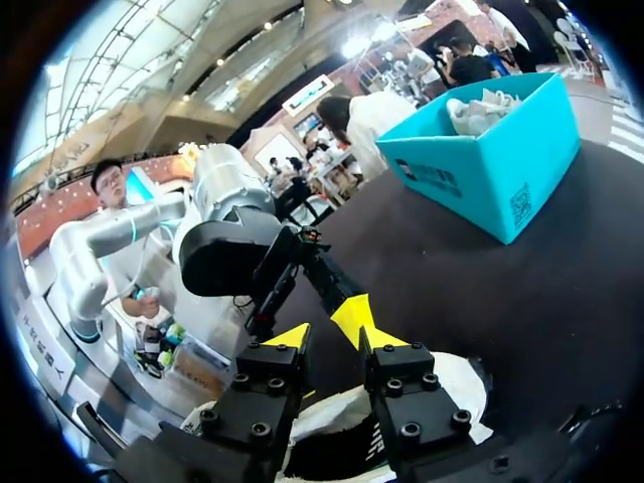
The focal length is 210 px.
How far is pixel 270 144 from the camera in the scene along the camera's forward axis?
5465mm

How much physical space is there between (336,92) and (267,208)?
646.7 cm

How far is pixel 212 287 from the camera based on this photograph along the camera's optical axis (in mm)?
159

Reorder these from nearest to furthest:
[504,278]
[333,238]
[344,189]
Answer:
[504,278] → [333,238] → [344,189]

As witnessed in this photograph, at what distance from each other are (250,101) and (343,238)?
6797mm

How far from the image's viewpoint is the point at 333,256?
0.52m

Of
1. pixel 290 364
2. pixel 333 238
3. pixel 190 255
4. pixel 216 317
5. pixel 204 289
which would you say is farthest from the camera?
pixel 216 317

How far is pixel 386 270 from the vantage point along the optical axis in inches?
13.61

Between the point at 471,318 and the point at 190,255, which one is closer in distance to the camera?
the point at 190,255

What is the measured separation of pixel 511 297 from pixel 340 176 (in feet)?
8.70

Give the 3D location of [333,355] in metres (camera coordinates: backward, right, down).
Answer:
(-0.285, -0.004, 0.160)

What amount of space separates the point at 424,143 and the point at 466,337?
0.806ft

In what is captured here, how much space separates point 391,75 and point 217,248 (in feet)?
16.18

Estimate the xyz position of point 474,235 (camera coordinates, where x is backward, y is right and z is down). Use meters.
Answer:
(-0.256, 0.197, -0.017)

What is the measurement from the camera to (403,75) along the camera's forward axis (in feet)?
9.56

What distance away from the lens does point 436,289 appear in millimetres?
249

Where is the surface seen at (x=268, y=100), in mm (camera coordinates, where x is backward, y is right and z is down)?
(-5055, -2065, -4469)

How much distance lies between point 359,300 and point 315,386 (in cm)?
21.2

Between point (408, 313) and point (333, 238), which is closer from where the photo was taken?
point (408, 313)

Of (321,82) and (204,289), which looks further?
(321,82)

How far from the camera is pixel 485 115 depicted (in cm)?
26.6

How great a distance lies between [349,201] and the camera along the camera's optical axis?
28.76 inches

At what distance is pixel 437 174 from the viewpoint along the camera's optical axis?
28.1 cm
